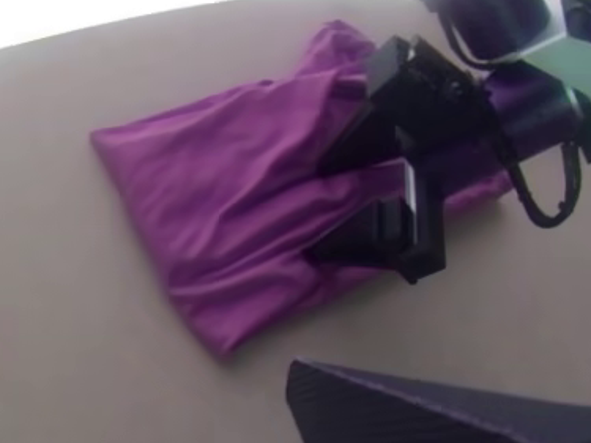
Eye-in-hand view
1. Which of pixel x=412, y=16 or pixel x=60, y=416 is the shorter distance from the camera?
Pixel x=60, y=416
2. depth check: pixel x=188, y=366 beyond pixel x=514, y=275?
No
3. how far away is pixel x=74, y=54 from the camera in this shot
40.3 cm
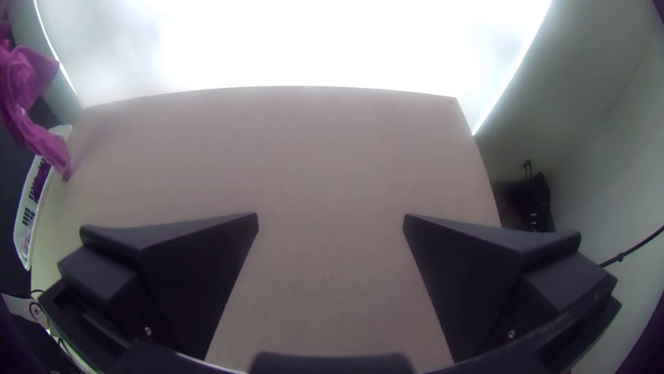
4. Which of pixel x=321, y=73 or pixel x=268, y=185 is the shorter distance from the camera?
Pixel x=268, y=185
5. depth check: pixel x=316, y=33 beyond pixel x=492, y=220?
Yes
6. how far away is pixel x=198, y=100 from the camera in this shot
48.3 cm
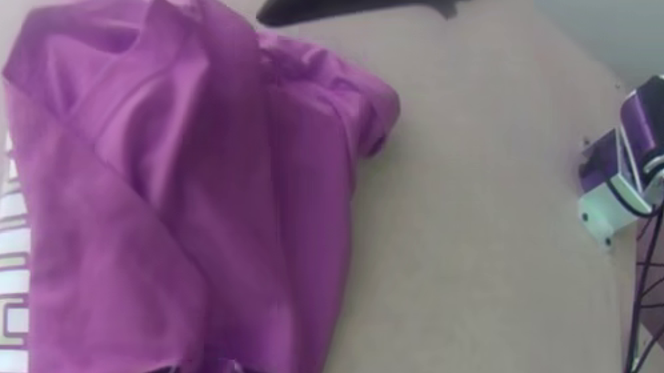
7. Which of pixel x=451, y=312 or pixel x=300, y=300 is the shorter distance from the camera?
Pixel x=300, y=300
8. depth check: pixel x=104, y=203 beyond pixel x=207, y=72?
No
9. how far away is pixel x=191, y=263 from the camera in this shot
19.1 cm
